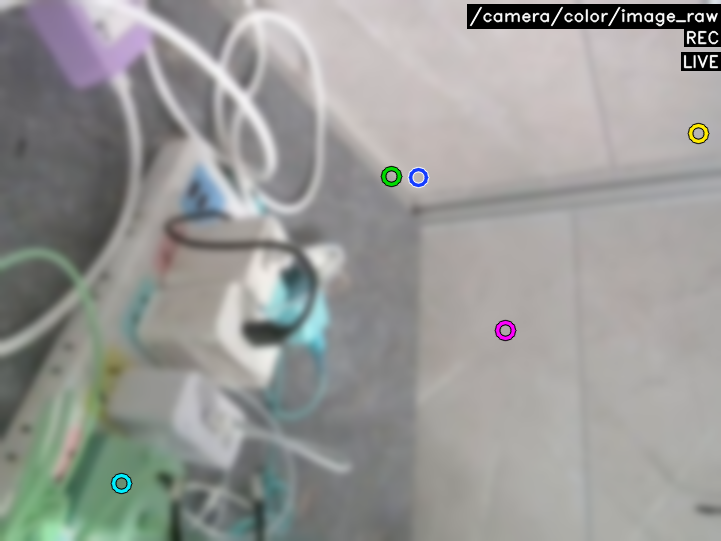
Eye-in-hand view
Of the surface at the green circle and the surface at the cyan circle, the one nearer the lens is the surface at the cyan circle.
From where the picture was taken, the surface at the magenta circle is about 80 cm away.
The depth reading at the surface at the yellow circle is 69 cm.
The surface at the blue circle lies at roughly 79 cm from the camera.
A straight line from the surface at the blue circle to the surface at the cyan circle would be 61 cm long.
